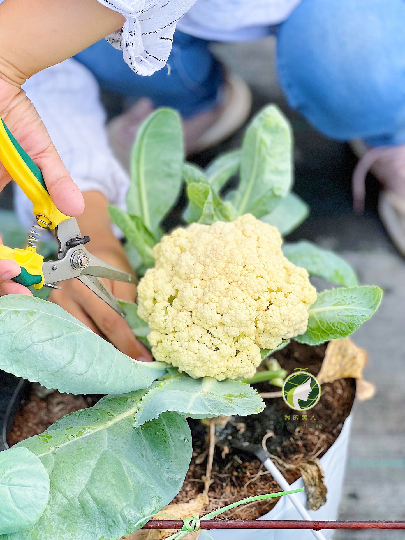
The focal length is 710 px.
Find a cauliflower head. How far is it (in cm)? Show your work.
Location: (222, 298)
Edge pixels: (150, 327), (303, 269)
Size in pixels = √((303 − 150)² + (327 − 269)²) = 164 px
Actual size ≈ 13.0 cm
Distance from the camera = focal length × actual size / size in pixels = 710 × 13.0 / 164 = 56.3 cm
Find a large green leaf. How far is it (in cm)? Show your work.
Location: (199, 399)
Edge pixels: (142, 400), (259, 397)
Size in pixels = √((259 − 142)² + (400 − 397)²) = 117 px
Actual size ≈ 8.6 cm
Distance from the camera = focal length × actual size / size in pixels = 710 × 8.6 / 117 = 52.2 cm
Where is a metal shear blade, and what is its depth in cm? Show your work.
Location: (82, 265)
Edge pixels: (56, 236), (124, 311)
Size in pixels = √((124 − 56)² + (311 − 236)²) = 101 px
Actual size ≈ 7.7 cm
Distance from the camera = focal length × actual size / size in pixels = 710 × 7.7 / 101 = 54.1 cm
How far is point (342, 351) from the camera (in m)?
0.662
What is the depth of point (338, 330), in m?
0.566
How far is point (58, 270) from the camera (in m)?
0.528
